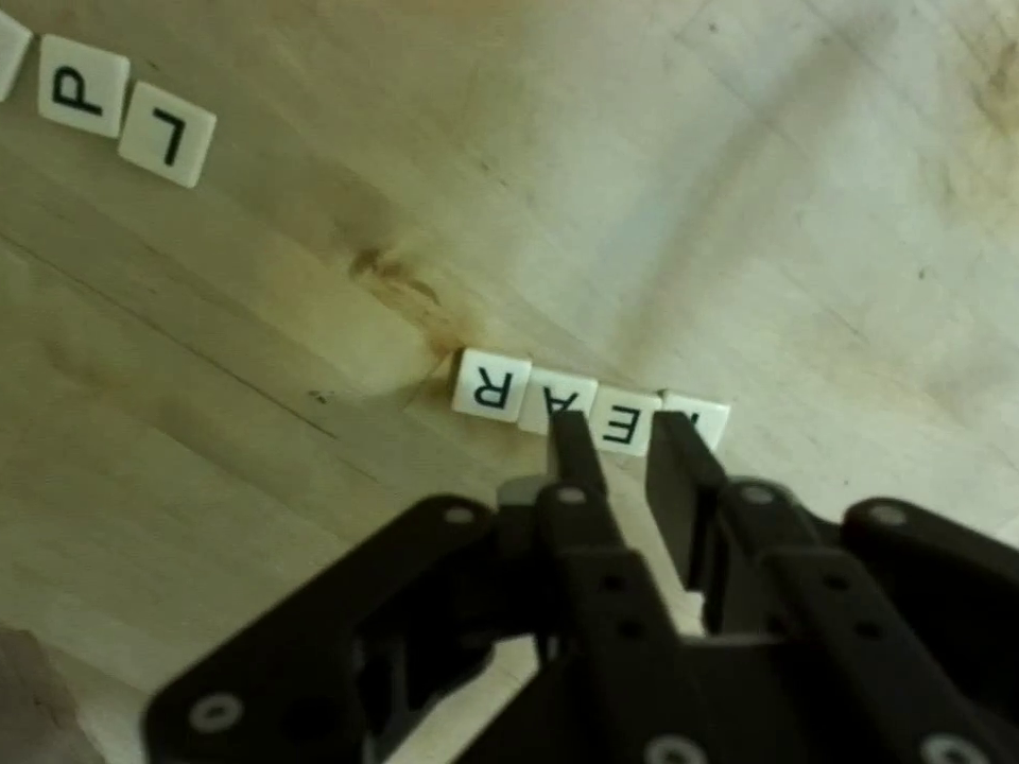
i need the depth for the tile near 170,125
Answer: It's 18.3 cm away.
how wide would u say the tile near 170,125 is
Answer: 1.9 cm wide.
